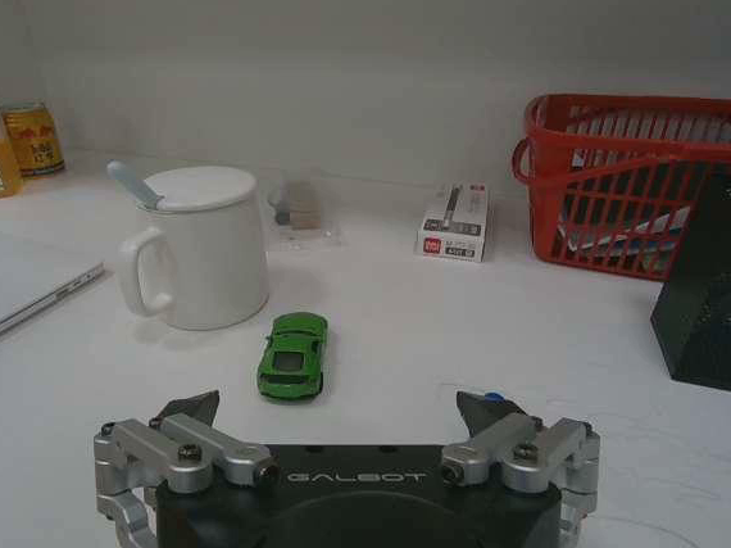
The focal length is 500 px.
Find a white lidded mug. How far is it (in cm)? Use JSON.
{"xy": [199, 248], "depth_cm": 33.0}
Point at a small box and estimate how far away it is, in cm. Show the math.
Location: (454, 220)
Edge pixels: (424, 217), (487, 224)
Size in pixels = √((487 − 424)² + (224 − 217)²) = 63 px
True size ≈ 5.7 cm
Distance = focal length × true size ÷ size in pixels = 500 × 5.7 ÷ 63 = 45.2 cm
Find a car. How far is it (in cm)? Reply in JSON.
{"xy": [295, 353], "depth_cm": 30.0}
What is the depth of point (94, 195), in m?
0.61
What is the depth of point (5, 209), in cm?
58.1
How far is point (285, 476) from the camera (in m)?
0.13
